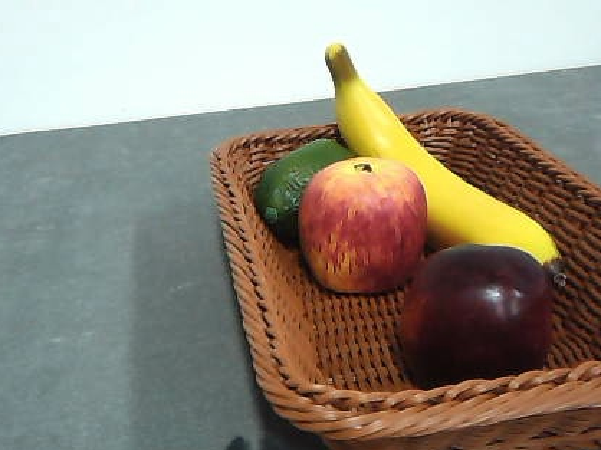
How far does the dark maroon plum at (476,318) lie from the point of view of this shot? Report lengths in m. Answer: about 0.261 m
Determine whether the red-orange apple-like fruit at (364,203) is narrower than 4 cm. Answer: no
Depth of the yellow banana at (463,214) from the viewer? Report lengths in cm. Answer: about 35.4 cm
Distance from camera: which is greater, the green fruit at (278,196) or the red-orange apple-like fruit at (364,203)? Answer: the green fruit
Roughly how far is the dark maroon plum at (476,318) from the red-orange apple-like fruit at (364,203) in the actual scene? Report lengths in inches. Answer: about 3.6 in
